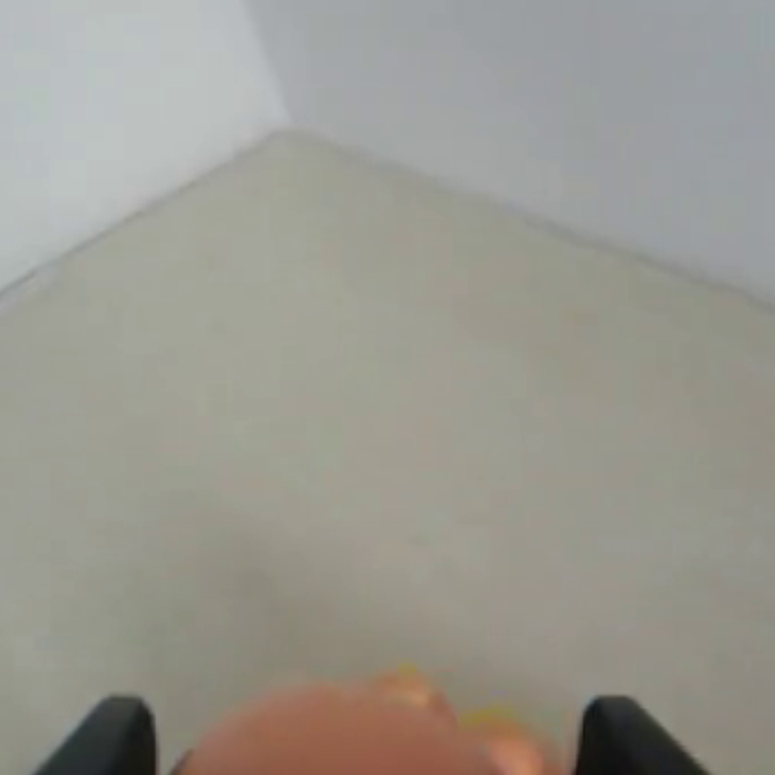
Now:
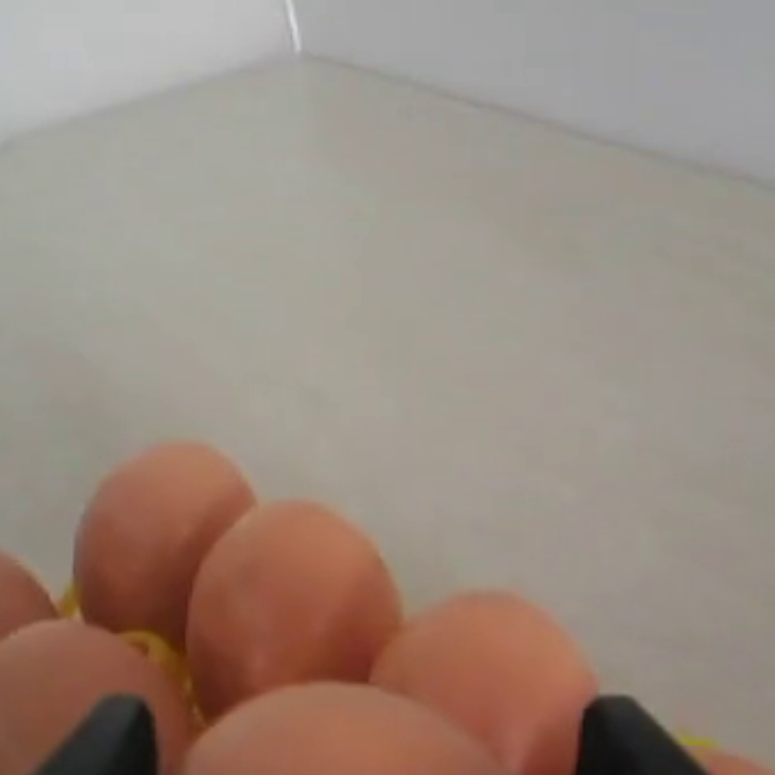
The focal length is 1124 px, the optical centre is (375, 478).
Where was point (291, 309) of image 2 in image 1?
[366, 463]
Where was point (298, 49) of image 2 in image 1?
[290, 127]
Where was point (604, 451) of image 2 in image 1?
[633, 596]
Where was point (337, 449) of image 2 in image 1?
[436, 607]
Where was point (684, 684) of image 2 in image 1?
out of view
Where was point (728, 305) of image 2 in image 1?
[705, 441]
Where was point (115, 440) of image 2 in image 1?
[265, 610]
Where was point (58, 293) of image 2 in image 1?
[169, 457]
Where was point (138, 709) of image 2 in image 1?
on the gripper
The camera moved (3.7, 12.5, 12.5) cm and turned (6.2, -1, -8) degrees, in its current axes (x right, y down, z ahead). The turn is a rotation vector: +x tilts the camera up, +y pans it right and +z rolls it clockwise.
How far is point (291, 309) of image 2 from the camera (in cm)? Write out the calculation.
In image 1: (366, 463)
Lens distortion: small
Corrected for the turn = (366, 463) rotated by (-6.2, 1, 8) degrees = (379, 585)
Parallax in y = 585 - 309 = 276 px
Pixels from centre = 585 - 478 = 107 px
Depth = (focal length * move down - pixels from centre * move ahead) / parallax = (1124 * 12.5 - 107 * 12.5) / 276 = (14050 - 1337.5) / 276 = 12712.5 / 276 = 46.1 cm
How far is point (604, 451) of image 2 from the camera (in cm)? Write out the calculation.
In image 1: (633, 596)
Lens distortion: small
Corrected for the turn = (633, 596) rotated by (-6.2, 1, 8) degrees = (631, 759)
Parallax in y = 759 - 451 = 308 px
Pixels from centre = 759 - 478 = 281 px
Depth = (focal length * move down - pixels from centre * move ahead) / parallax = (1124 * 12.5 - 281 * 12.5) / 308 = (14050 - 3512.5) / 308 = 10537.5 / 308 = 34.2 cm
